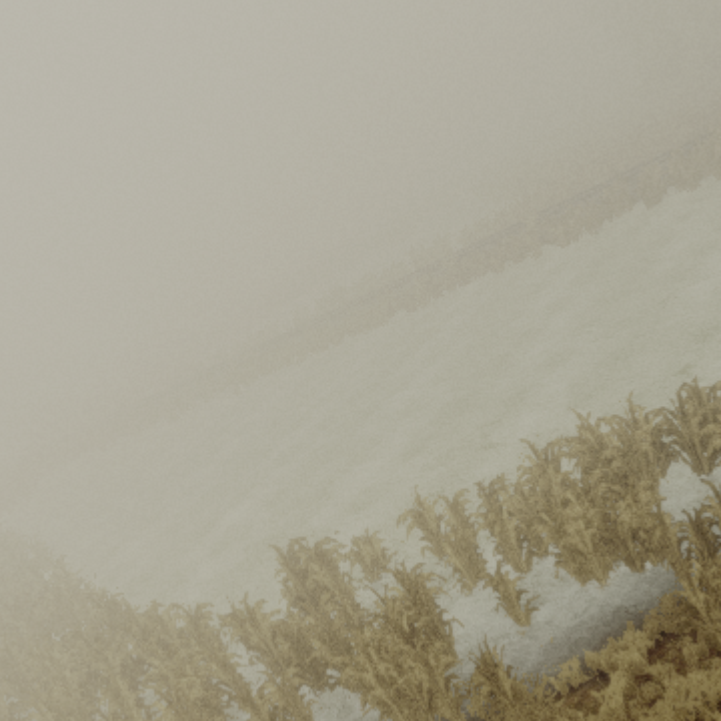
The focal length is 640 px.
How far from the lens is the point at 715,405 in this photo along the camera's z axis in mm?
10892

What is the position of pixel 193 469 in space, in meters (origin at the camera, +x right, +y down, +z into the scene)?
(-7.83, 5.28, 30.13)

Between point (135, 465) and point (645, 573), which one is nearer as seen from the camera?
point (645, 573)

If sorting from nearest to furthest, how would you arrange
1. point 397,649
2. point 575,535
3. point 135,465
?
point 397,649, point 575,535, point 135,465

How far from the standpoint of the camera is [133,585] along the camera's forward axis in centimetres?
2094

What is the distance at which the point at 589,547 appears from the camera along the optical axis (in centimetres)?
966

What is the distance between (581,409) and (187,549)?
13809 mm

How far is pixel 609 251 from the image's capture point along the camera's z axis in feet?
92.0

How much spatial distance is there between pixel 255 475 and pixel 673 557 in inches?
729

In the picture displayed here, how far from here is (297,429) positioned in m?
27.9

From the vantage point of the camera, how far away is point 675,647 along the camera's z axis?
806 cm

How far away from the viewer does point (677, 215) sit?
90.2 feet

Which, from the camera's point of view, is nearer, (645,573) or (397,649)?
(397,649)

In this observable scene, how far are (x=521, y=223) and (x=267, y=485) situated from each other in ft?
74.0

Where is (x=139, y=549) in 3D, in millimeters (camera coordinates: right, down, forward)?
(-8375, 7289, 24030)

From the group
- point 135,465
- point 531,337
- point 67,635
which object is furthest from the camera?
point 135,465

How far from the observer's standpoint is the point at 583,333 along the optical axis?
70.4ft

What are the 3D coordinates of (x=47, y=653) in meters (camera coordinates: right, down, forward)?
(-7.39, 6.98, 14.75)

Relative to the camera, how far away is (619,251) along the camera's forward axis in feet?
89.7

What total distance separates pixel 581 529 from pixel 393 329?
1038 inches

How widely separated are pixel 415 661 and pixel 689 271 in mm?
18173

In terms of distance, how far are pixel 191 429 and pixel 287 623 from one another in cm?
2790

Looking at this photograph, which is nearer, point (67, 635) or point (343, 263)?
point (67, 635)
